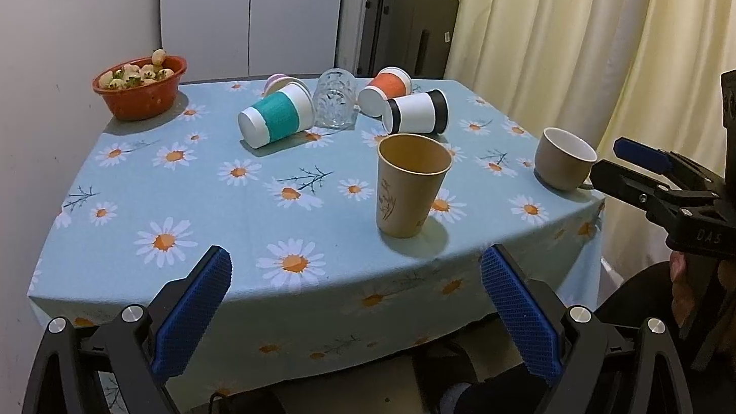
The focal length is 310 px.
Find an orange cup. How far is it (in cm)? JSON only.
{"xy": [392, 84], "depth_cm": 53.3}
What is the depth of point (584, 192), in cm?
42.0
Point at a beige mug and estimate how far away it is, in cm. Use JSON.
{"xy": [564, 157], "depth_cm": 37.9}
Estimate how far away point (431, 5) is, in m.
1.255
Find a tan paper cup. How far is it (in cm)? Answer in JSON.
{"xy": [408, 205], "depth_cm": 28.2}
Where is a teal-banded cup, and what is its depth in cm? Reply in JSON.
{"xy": [285, 112], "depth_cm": 40.5}
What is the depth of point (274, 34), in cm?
158.9
